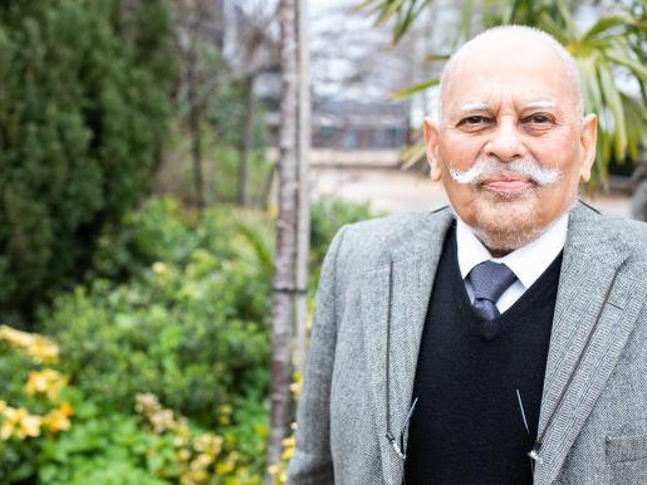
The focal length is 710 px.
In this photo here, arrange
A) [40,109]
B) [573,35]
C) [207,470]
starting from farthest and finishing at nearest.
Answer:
[40,109]
[207,470]
[573,35]

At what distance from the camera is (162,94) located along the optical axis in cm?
572

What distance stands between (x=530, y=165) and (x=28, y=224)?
4009mm

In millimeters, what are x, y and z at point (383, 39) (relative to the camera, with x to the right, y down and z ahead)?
(879, -2951, 10234)

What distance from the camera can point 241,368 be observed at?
12.4ft

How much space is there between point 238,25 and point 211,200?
2.72 meters

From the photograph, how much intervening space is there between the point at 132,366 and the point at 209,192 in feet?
21.7

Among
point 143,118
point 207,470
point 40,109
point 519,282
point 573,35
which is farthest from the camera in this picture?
point 143,118

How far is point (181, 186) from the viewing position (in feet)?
30.4

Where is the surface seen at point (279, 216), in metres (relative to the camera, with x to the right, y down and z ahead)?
(-0.17, -0.10, 2.70)

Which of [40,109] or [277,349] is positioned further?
[40,109]

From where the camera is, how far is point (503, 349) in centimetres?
130

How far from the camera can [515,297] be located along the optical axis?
134 cm

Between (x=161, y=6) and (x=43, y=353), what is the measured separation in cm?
328

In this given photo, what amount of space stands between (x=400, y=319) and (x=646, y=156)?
2.60 metres

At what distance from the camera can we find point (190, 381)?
340cm

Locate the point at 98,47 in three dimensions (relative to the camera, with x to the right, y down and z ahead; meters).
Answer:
(-1.61, -1.40, 5.16)

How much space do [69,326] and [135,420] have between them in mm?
1006

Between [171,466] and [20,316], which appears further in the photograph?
[20,316]

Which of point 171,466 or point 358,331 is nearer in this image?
point 358,331

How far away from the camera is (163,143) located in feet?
20.3

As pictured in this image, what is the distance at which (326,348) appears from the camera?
159 centimetres

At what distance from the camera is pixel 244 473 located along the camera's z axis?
10.2 feet
